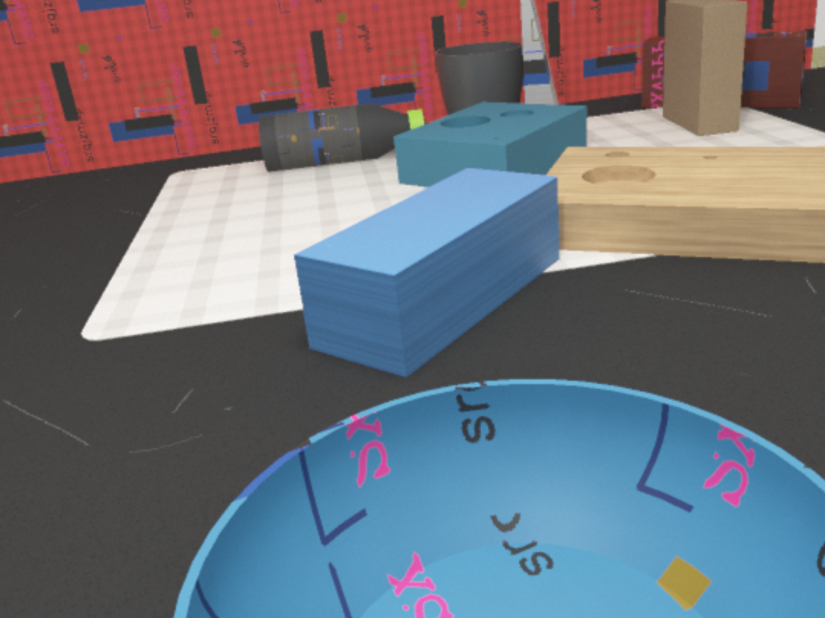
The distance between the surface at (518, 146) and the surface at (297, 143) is 22.0 cm.
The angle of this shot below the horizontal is 25 deg.
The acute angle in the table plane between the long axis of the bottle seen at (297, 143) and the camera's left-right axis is 5 deg.
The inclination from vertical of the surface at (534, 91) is 0 deg.
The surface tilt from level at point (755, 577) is 53 deg.
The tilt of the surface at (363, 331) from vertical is 0 deg.
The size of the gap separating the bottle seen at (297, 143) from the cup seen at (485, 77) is 4.4 cm.
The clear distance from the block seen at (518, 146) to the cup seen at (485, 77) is 1.8 cm.
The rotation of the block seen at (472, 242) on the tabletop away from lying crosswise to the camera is 53 deg.
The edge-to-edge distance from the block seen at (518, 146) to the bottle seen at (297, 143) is 3.2 cm.
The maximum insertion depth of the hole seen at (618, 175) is 1.1 cm.
